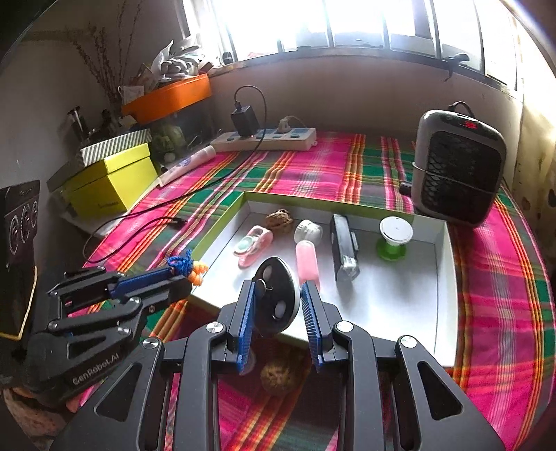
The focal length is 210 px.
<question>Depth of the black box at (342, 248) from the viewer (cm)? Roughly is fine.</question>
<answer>around 18 cm</answer>
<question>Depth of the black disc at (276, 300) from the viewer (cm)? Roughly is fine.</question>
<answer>around 11 cm</answer>
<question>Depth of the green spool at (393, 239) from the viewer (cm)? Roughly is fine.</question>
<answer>around 17 cm</answer>
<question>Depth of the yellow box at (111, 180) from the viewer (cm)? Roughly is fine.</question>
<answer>around 33 cm</answer>
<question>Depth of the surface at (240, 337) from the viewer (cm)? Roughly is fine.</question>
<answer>around 7 cm</answer>
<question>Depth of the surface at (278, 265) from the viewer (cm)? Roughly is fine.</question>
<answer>around 12 cm</answer>
